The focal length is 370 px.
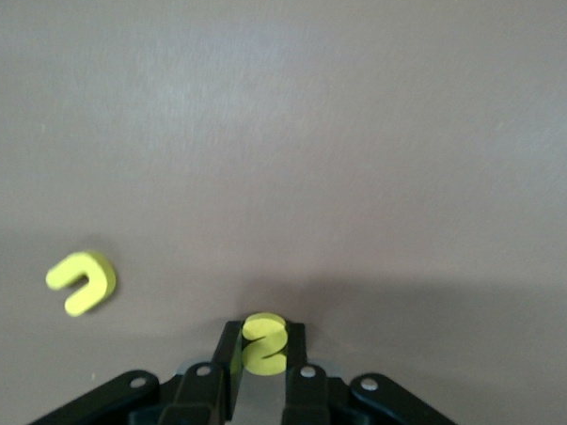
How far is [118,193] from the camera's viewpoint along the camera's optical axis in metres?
0.165

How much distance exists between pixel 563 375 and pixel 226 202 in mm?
166

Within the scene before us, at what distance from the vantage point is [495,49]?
15.2cm

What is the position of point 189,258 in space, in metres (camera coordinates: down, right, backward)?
(0.021, -0.042, -0.164)

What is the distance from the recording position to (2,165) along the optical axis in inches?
6.63

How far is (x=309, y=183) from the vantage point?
15.9 cm

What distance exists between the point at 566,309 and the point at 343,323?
0.097 meters

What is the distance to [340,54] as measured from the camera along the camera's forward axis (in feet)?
0.513

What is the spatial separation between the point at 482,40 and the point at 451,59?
0.050 ft

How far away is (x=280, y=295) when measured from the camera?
16.2cm

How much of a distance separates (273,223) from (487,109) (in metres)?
0.105

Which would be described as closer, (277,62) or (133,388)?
(133,388)

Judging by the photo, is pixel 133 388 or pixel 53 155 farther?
pixel 53 155

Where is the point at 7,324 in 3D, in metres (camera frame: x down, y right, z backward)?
(0.053, -0.129, -0.171)

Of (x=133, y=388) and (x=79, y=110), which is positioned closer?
(x=133, y=388)

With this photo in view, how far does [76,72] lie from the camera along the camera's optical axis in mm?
165

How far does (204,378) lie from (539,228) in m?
0.148

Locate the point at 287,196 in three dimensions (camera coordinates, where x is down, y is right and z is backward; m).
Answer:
(-0.007, 0.002, -0.160)

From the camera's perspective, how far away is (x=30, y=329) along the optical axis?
17.1 centimetres

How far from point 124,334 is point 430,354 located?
0.454 feet

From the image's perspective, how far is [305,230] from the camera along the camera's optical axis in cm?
16.0
